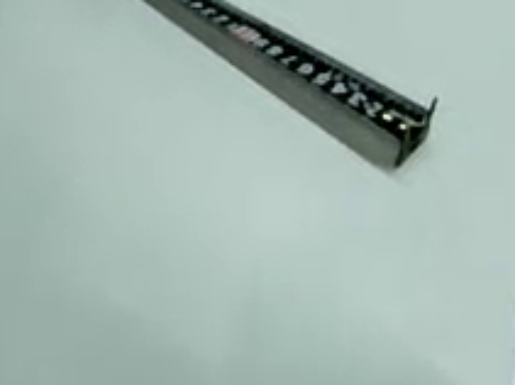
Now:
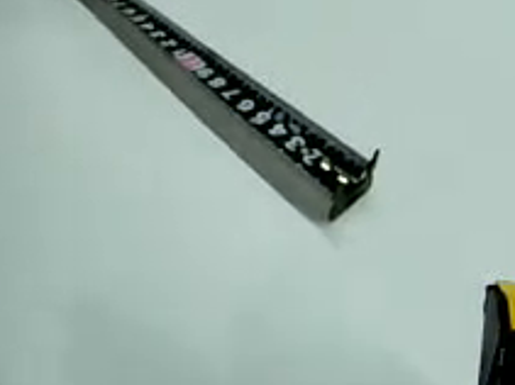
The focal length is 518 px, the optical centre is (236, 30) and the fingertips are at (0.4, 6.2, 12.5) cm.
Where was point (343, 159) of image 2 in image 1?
[403, 109]
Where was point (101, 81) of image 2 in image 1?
[158, 57]
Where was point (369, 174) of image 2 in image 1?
[428, 121]
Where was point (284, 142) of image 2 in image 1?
[347, 99]
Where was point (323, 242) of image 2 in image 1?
[389, 187]
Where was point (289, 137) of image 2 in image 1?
[350, 94]
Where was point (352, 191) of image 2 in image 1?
[415, 136]
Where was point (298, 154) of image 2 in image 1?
[362, 109]
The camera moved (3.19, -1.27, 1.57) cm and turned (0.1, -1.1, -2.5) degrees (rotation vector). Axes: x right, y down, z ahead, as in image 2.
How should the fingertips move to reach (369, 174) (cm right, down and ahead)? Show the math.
In image 1: (428, 121)
Lens distortion: too large to triangulate
Depth by eye ≈ 18.6 cm
Right of the camera ≈ 5.0 cm
Down from the camera ≈ 5.4 cm
From the fingertips = (right, down, depth) − fingertips = (5.0, 5.4, 18.6) − (0.4, 6.2, 12.5) = (4.6, -0.8, 6.1) cm
Between the fingers? no
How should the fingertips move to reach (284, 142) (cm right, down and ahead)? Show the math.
In image 1: (347, 99)
Lens distortion: small
With the camera's turn undone = (347, 99) rotated by (-0.1, 1.1, 2.5) degrees = (354, 105)
Parallax in x = 354 − 284 = 70 px
Pixels from centre = 354 − 236 = 118 px
Depth = (focal length × move right − pixels from centre × move ahead) ÷ parallax = (518 × 3.19 − 118 × 1.57) ÷ 70 = (1652.42 − 185.26) ÷ 70 = 1467.16 ÷ 70 = 21.0 cm
Right of the camera = (x − centre x) × depth ÷ focal length = (284 − 236) × 21.0 ÷ 518 = 1.9 cm
Down from the camera = (y − centre y) × depth ÷ focal length = (142 − 30) × 21.0 ÷ 518 = 4.5 cm
From the fingertips = (right, down, depth) − fingertips = (1.9, 4.5, 21.0) − (0.4, 6.2, 12.5) = (1.5, -1.7, 8.5) cm
Between the fingers? no
